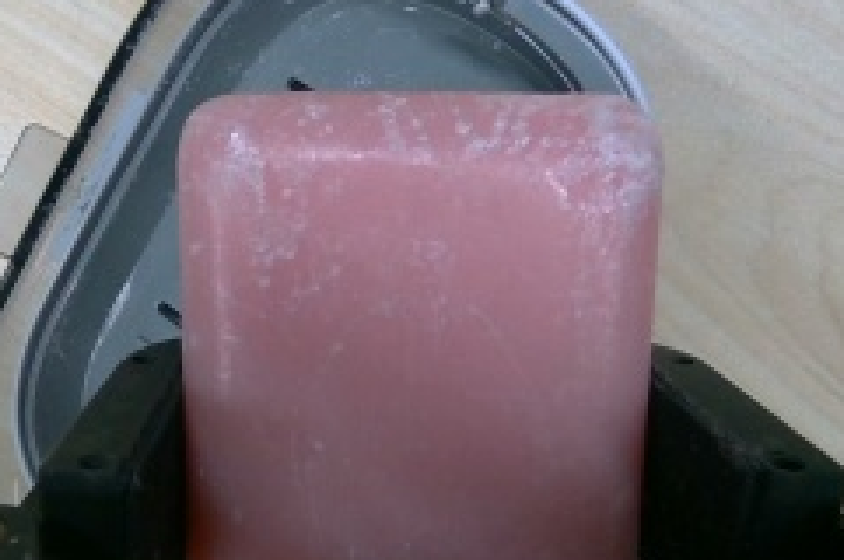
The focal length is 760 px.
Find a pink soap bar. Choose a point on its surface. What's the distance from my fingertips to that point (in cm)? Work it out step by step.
Where the fingertips would meet: at (398, 390), depth ≈ 11.2 cm
Pink soap bar: at (418, 232), depth ≈ 7.6 cm
Ahead = object depth - fingertip depth = 7.6 - 11.2 = -3.6 cm
Right of the fingertips ≈ -0.1 cm
Down from the fingertips ≈ -1.8 cm
Straight-line distance = √(ahead² + right² + down²) = √((-3.6)² + (-0.1)² + (-1.8)²) = 4.0 cm
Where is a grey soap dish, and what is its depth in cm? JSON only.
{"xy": [295, 8], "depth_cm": 13.3}
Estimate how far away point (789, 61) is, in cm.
15.6
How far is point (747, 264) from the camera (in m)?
0.166
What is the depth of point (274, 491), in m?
0.082
